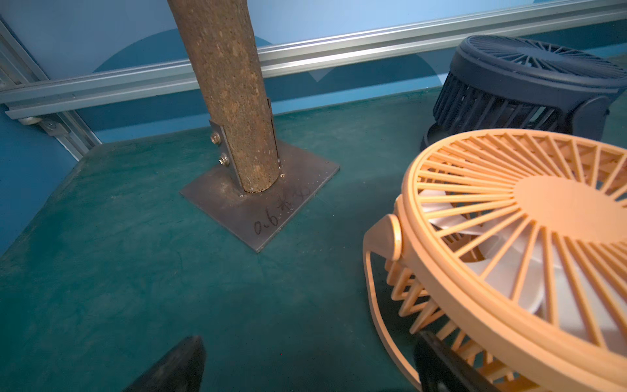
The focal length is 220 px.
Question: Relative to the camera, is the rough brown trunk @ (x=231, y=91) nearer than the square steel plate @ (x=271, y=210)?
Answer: yes

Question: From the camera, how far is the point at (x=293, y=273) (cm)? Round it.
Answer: 19

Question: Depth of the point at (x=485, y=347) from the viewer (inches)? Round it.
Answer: 3

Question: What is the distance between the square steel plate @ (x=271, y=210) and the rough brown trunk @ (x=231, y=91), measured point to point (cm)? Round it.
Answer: 11

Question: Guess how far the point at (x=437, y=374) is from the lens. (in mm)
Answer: 79

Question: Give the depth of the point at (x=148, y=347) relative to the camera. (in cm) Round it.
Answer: 16

